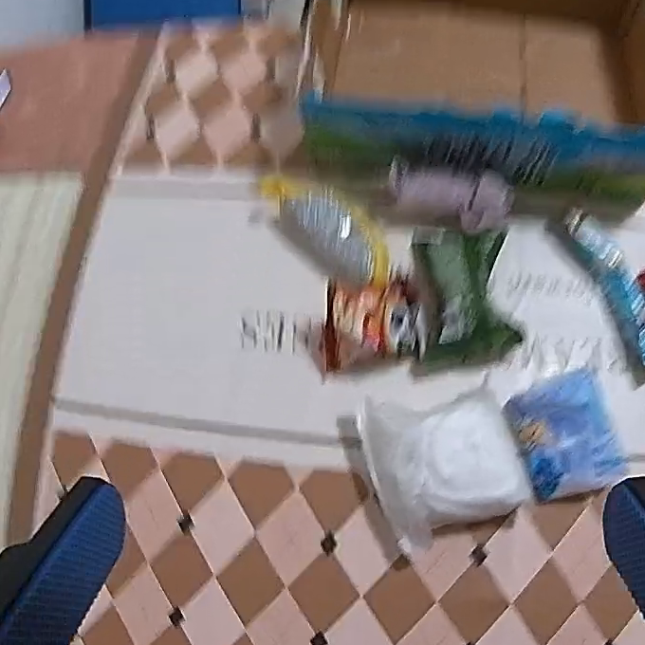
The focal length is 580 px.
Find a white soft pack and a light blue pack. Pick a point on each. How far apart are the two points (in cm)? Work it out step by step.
White soft pack: pixel (445, 463), depth ≈ 40.1 cm
Light blue pack: pixel (568, 434), depth ≈ 43.6 cm
Offset across the image ≈ 10.5 cm
Depth offset = 43.6 - 40.1 = 3.5 cm
Distance = √(offset across the image² + depth offset²) = √(10.5² + 3.5²) = 11.1 cm
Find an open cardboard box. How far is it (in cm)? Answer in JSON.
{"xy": [492, 64], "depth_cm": 58.8}
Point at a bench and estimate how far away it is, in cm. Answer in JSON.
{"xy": [265, 624], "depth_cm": 42.1}
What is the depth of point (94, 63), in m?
0.629
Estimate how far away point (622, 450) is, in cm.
45.8
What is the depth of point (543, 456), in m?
0.445
